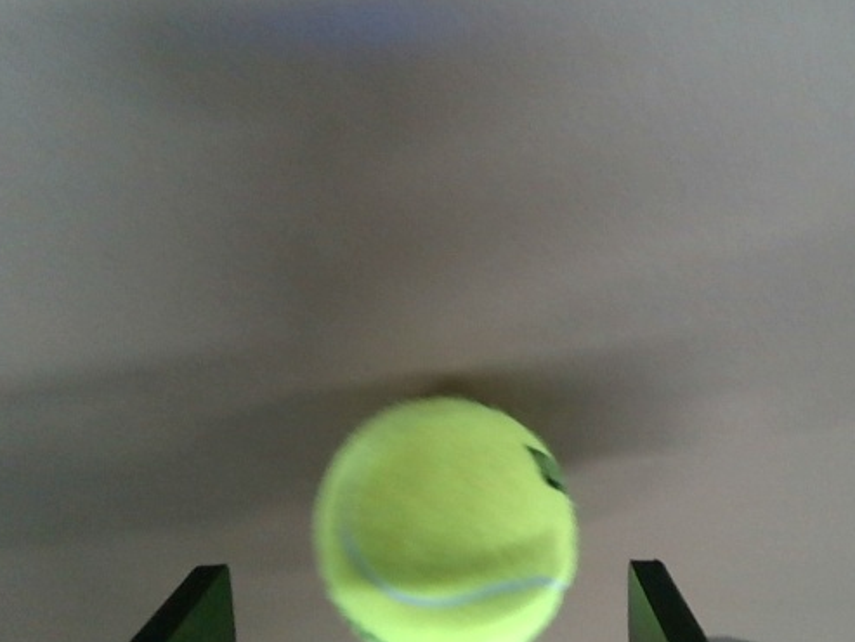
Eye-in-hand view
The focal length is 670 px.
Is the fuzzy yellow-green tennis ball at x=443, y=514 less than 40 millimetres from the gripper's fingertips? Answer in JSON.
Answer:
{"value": true}
